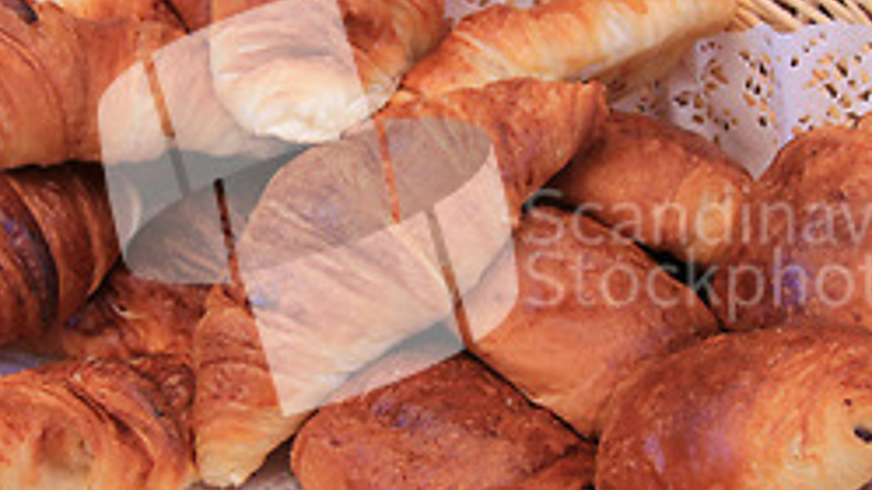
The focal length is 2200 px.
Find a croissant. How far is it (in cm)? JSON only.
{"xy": [369, 253], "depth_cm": 71.1}
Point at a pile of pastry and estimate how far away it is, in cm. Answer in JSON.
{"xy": [372, 267], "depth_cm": 71.1}
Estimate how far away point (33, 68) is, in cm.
76.3
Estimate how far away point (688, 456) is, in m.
0.666
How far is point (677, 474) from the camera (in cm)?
66.7
